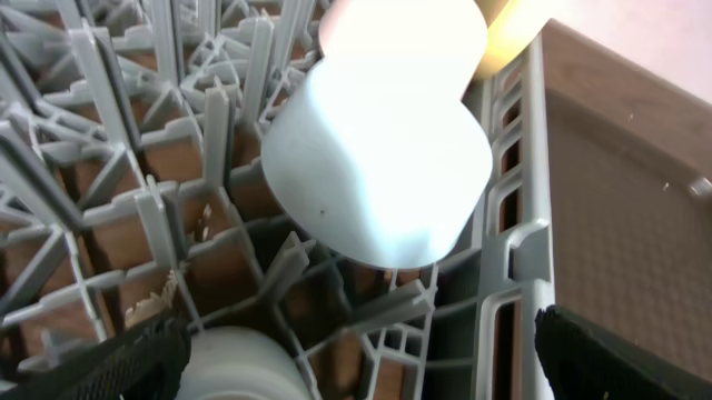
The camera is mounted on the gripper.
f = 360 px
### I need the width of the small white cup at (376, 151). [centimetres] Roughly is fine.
about 10 centimetres

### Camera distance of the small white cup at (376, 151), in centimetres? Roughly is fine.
about 14 centimetres

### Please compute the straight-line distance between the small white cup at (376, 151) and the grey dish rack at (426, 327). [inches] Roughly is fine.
about 5 inches

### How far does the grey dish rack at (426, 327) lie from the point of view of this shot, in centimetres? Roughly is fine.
about 22 centimetres

